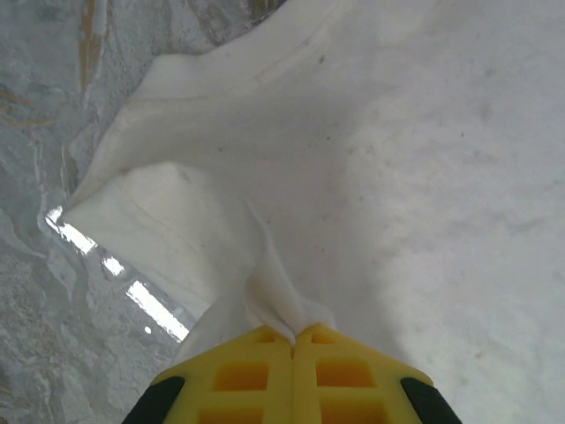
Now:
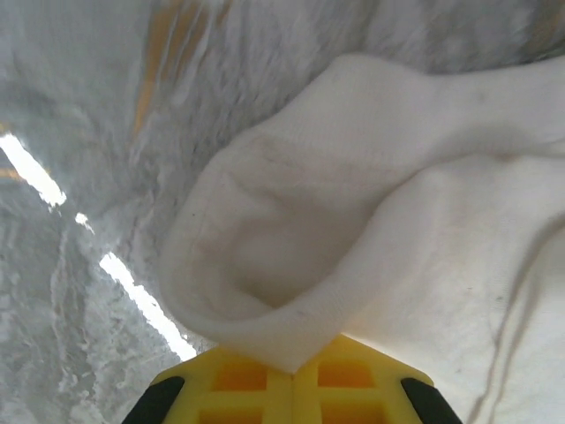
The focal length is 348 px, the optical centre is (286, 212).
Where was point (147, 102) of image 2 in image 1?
[85, 79]
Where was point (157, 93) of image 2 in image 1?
[88, 75]
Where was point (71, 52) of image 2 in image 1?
[51, 65]
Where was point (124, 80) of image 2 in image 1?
[73, 72]
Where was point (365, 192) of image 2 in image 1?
[193, 99]
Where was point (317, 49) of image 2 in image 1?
[151, 41]
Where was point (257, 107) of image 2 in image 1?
[132, 71]
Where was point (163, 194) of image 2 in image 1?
[101, 121]
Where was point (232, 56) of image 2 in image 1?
[115, 52]
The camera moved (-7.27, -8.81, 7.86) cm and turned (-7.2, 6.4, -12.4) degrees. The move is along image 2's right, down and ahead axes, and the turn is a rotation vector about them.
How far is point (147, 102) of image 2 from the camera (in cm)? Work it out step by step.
Match in image 1: (85, 79)
Lens distortion: small
Corrected for the turn = (85, 79) rotated by (7.2, -6.4, 12.4) degrees = (57, -38)
Disparity in y = -38 - 102 = -140 px
Pixels from centre = -38 - 212 = -250 px
Depth = (focal length * move down - pixels from centre * move ahead) / disparity = (348 * (-8.81) - (-250) * 7.86) / (-140) = (-3065.88 - (-1965)) / (-140) = -1100.88 / (-140) = 7.9 cm
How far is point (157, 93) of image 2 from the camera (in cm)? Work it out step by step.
Match in image 1: (88, 75)
Lens distortion: small
Corrected for the turn = (88, 75) rotated by (7.2, -6.4, 12.4) degrees = (62, -42)
Disparity in y = -42 - 93 = -135 px
Pixels from centre = -42 - 212 = -254 px
Depth = (focal length * move down - pixels from centre * move ahead) / disparity = (348 * (-8.81) - (-254) * 7.86) / (-135) = (-3065.88 - (-1996.44)) / (-135) = -1069.44 / (-135) = 7.9 cm
